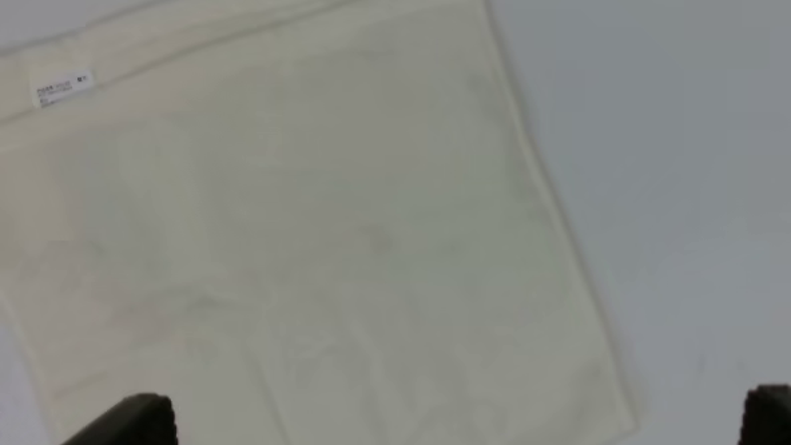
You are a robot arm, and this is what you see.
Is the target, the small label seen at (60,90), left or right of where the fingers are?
left
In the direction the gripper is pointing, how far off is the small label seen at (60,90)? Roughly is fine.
251 mm
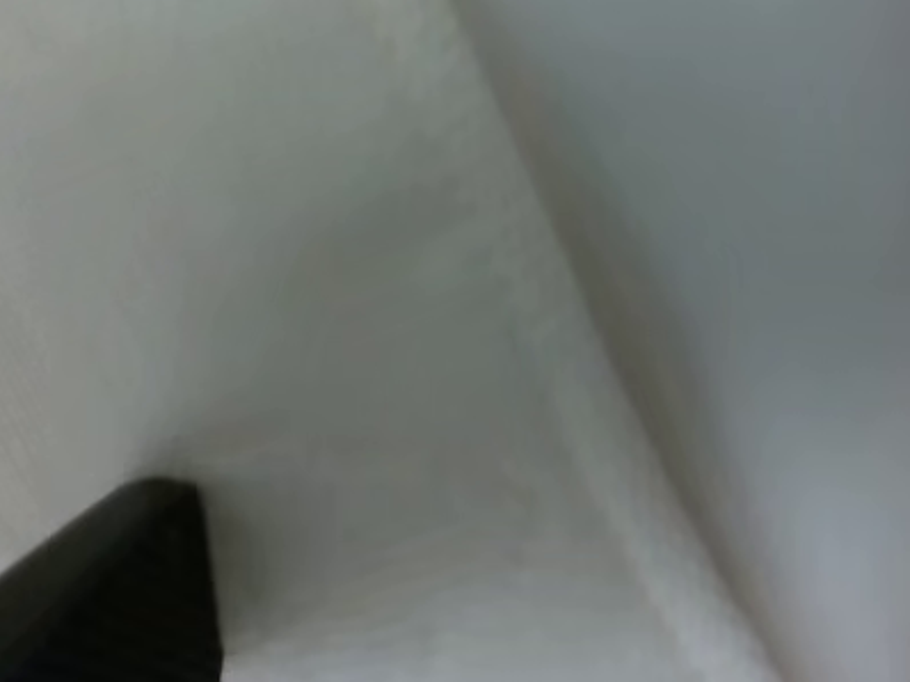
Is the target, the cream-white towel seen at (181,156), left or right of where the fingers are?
left
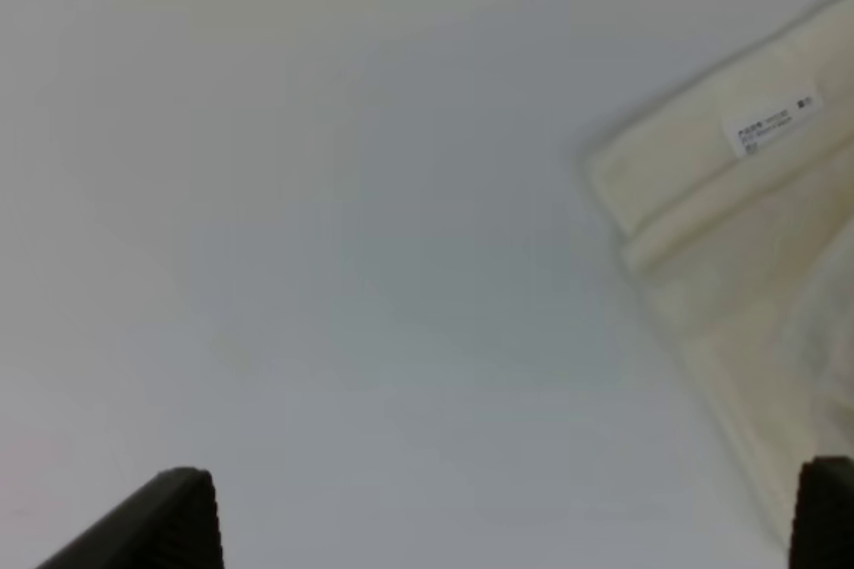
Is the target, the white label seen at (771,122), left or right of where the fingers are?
right
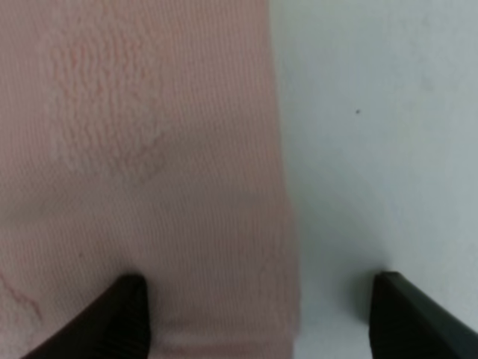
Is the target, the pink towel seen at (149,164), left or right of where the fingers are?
left
